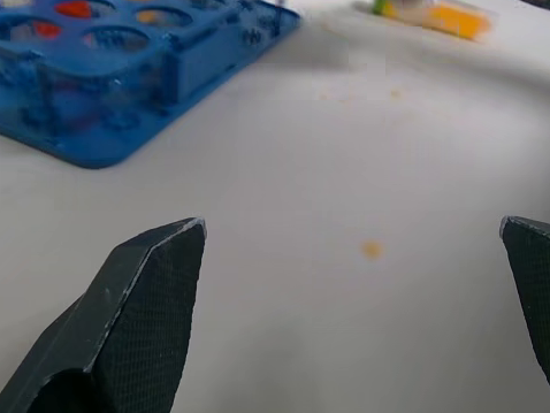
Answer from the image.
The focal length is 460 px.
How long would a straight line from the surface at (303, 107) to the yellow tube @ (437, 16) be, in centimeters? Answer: About 23.1 centimeters.
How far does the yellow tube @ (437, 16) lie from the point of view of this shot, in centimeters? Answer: It's 40.9 centimeters away.
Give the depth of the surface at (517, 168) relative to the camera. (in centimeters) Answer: 25.3 centimeters or so.
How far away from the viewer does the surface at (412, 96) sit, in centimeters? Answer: 30.2 centimeters.
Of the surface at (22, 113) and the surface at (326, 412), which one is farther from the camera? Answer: It would be the surface at (22, 113).
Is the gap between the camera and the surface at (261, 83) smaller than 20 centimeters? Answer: No.
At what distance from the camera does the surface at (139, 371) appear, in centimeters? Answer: Roughly 6.9 centimeters from the viewpoint.
